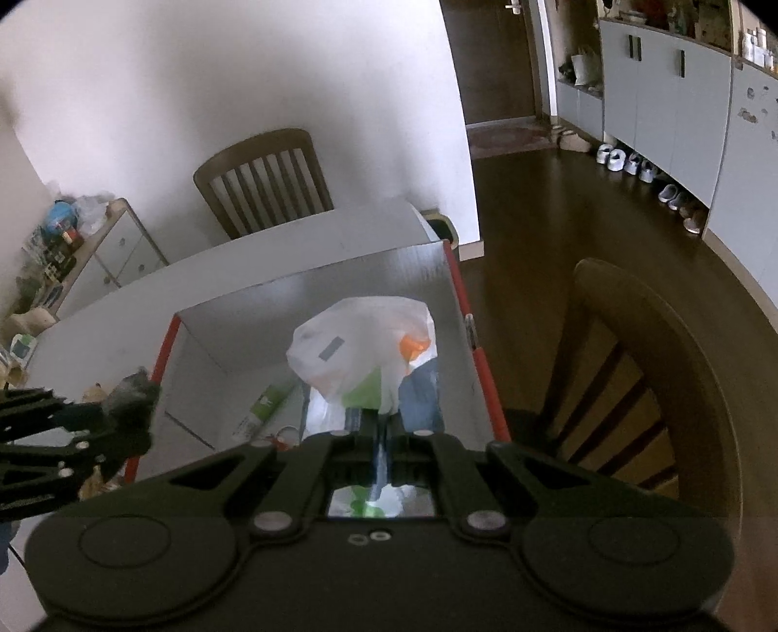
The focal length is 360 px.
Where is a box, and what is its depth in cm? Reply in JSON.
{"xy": [225, 347], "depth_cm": 37.4}
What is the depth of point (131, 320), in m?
0.57
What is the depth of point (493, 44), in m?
2.01
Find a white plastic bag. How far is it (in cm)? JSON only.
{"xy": [355, 352], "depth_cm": 14.2}
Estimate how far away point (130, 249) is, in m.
1.11
